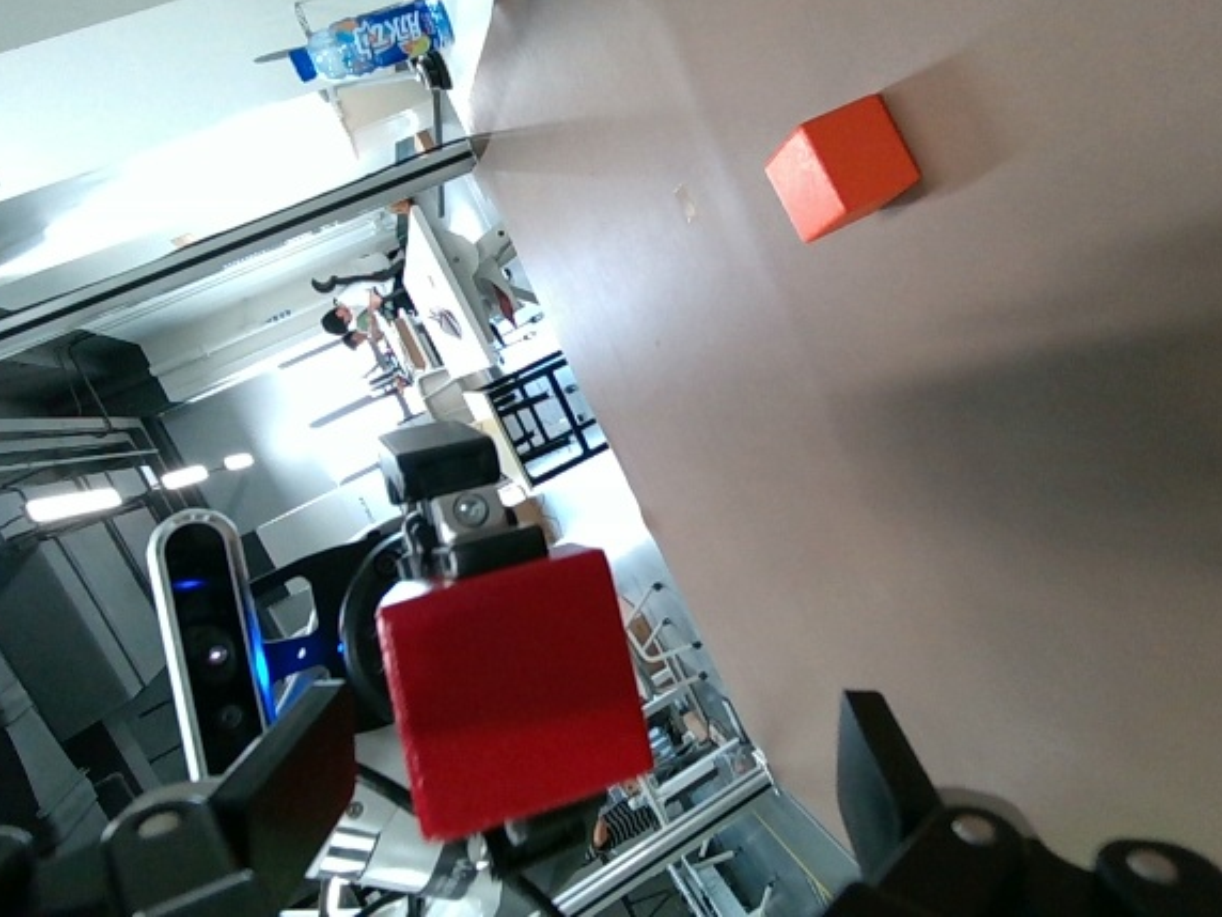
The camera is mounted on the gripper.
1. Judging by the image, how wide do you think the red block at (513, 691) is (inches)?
roughly 2.2 inches
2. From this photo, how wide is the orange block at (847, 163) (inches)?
roughly 2.6 inches
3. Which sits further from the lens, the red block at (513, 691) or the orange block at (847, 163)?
the orange block
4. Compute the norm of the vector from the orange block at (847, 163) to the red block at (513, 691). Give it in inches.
roughly 12.0 inches
